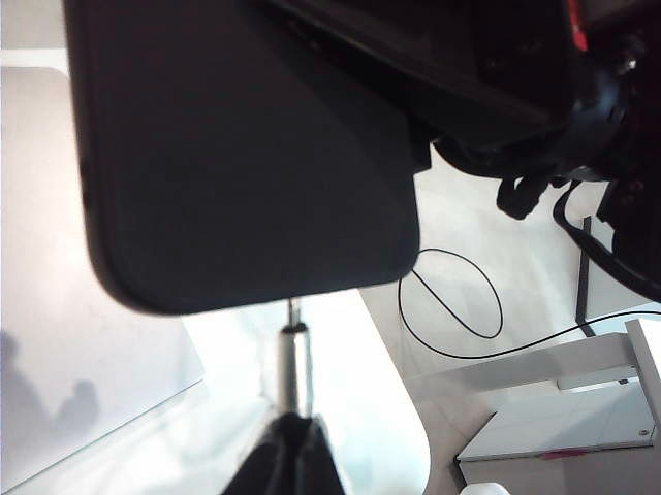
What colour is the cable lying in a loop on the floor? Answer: Black
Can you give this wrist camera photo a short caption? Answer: A large dark panel with rounded corners hangs over a bright white surface, with a thin metal rod just below it and a cable looped on the floor.
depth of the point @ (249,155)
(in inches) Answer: ~3.7in.
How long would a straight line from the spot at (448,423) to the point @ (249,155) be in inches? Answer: ~63.5in.
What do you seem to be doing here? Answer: Possibly handling a thin metal rod, though the task isn't clear
